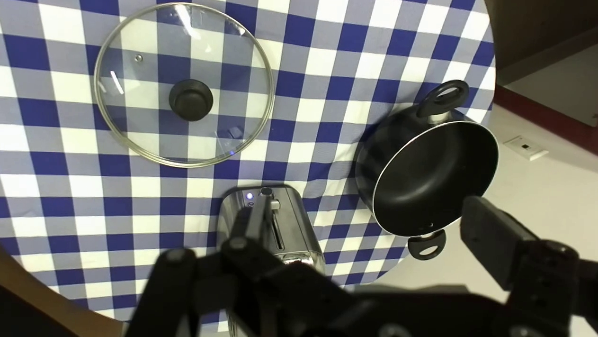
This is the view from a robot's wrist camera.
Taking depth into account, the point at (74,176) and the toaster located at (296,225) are 347 millimeters apart.
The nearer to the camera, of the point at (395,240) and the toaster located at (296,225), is the toaster located at (296,225).
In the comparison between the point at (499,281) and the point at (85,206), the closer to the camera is the point at (499,281).
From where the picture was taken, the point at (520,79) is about 1455 millimeters away.
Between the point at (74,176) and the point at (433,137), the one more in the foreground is the point at (74,176).
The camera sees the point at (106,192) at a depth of 558 millimeters.
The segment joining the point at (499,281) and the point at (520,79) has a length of 1623 millimeters.
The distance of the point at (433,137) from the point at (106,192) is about 574 millimeters.
